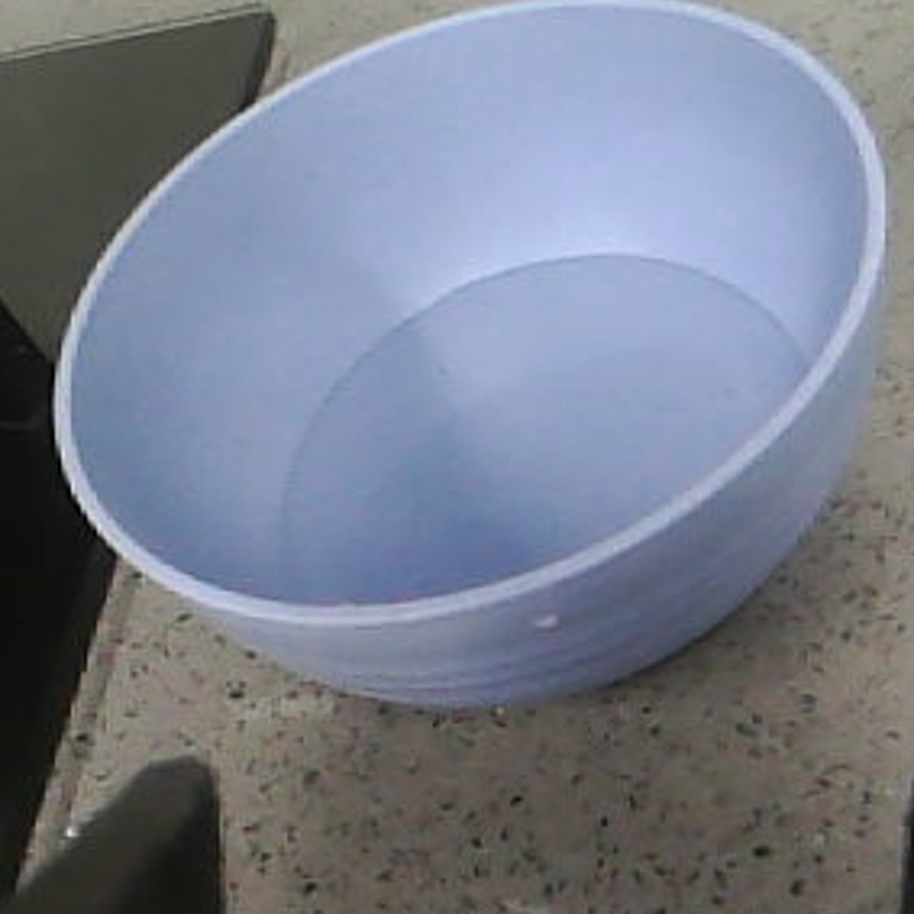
Please work out how wide the light blue ribbed bowl is. Report lengths in millimetres.
143
